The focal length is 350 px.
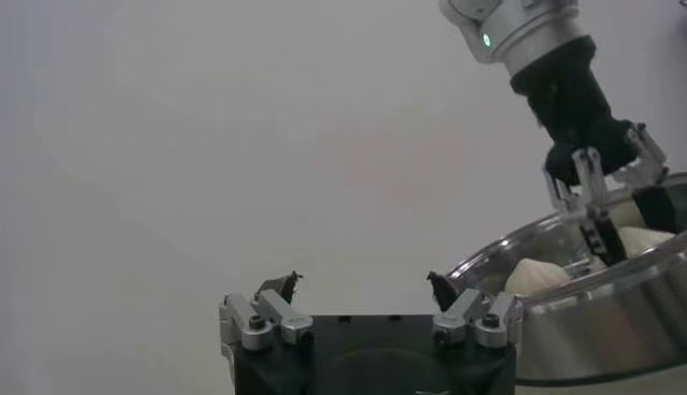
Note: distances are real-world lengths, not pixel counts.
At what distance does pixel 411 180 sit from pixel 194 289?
18.15 inches

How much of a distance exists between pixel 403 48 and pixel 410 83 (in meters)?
0.079

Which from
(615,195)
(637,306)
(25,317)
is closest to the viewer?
(637,306)

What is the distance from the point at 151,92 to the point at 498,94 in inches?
28.12

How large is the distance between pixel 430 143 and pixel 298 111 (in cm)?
27.7

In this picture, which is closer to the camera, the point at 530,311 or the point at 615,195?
the point at 530,311

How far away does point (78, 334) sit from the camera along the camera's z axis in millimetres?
614

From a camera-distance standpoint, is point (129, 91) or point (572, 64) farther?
point (129, 91)

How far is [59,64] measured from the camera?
2.177 feet

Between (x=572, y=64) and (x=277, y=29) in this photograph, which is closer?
(x=572, y=64)

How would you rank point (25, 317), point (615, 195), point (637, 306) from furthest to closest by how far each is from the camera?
point (25, 317) > point (615, 195) > point (637, 306)

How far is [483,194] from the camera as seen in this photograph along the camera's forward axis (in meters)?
0.719

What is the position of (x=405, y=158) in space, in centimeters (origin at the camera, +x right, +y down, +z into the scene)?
(12.1, -8.2, 71.6)

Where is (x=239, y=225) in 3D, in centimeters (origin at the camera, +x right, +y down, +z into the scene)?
(-19.9, 5.1, 66.7)

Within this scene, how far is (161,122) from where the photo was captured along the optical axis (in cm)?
67.5

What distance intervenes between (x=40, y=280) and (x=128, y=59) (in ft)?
1.431

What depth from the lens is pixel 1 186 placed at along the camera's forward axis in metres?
0.629

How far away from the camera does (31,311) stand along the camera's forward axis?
610 mm

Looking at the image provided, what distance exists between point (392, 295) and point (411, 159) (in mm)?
271

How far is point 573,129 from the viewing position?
0.872ft

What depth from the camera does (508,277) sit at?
455mm

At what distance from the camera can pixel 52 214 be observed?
635mm

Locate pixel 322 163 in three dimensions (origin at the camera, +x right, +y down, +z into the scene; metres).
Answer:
(-0.045, -0.070, 0.698)
